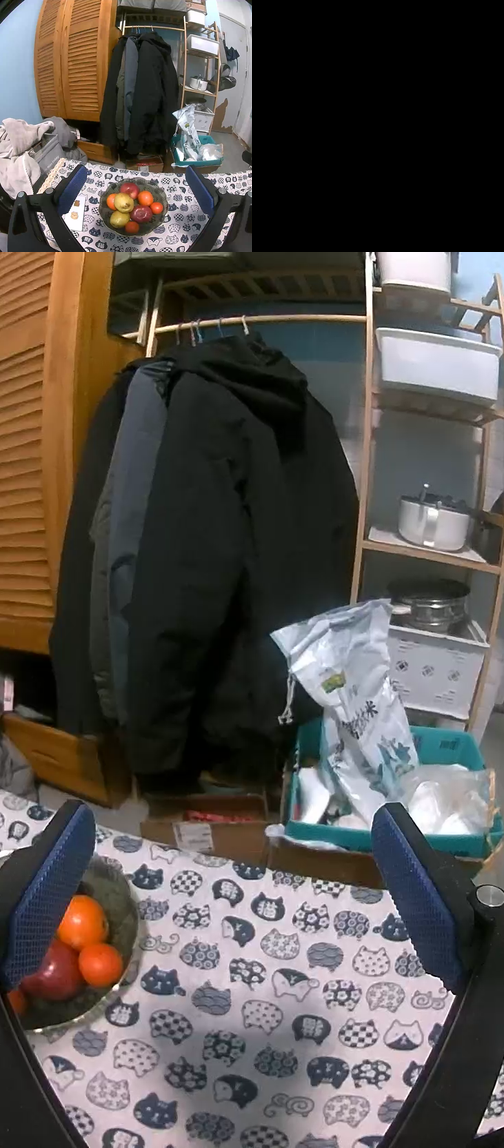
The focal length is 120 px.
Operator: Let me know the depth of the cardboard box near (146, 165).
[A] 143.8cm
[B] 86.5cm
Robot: [B] 86.5cm
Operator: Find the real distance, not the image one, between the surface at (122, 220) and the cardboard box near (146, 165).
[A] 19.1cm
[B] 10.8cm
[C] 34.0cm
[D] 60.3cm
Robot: [D] 60.3cm
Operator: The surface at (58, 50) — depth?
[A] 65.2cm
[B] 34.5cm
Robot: [A] 65.2cm
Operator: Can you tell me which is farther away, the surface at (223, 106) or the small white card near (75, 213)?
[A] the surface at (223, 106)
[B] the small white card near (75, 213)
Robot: [A] the surface at (223, 106)
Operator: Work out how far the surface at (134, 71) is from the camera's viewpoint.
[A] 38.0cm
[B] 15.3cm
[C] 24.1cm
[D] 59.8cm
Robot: [D] 59.8cm
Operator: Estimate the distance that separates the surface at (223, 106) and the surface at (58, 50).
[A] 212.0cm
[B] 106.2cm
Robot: [A] 212.0cm
